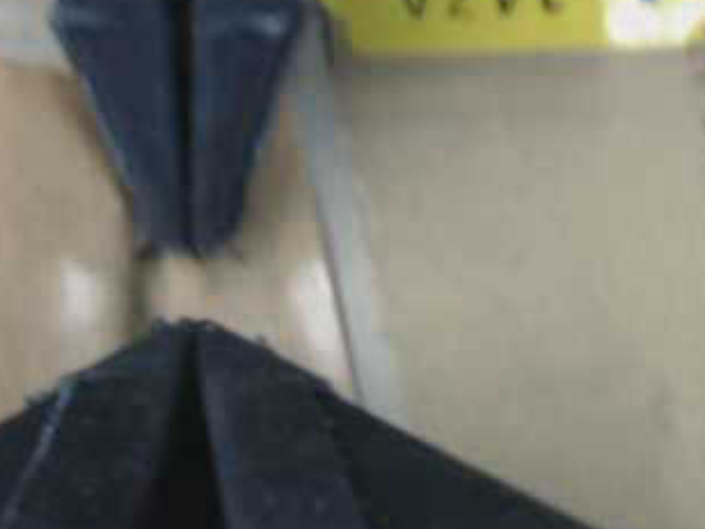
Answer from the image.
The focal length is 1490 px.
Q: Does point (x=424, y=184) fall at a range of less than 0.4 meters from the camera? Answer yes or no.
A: yes
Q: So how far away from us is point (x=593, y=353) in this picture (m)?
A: ~0.146 meters
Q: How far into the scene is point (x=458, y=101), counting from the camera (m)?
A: ~0.158 meters
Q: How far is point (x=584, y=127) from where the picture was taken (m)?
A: ~0.159 meters
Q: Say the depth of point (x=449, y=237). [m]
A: ~0.150 meters
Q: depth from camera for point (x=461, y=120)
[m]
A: ~0.157 meters
